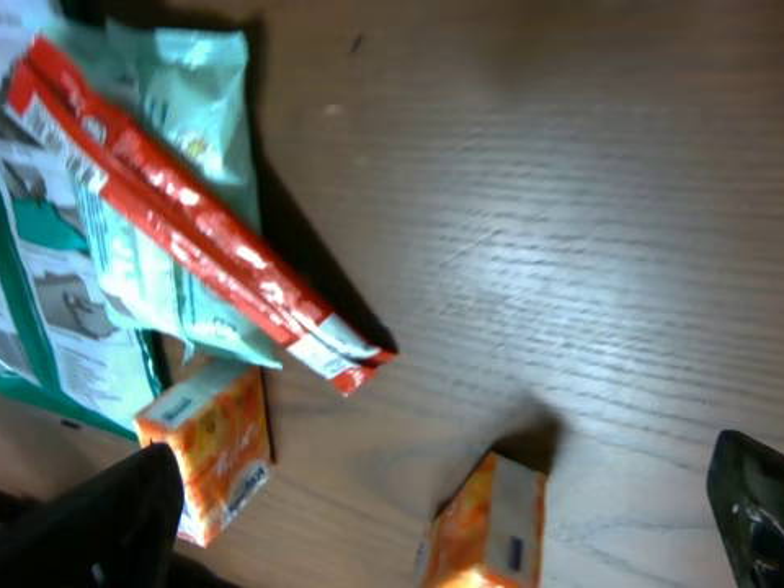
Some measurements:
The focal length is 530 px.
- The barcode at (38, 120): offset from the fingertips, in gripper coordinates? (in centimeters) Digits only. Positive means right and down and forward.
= (-12.6, -5.2, 10.1)
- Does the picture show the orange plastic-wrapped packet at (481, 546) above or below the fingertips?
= below
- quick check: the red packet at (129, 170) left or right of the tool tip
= left
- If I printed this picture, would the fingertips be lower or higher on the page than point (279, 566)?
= higher
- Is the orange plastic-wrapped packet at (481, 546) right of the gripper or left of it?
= right
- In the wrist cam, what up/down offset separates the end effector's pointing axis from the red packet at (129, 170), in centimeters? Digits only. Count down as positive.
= -3.6
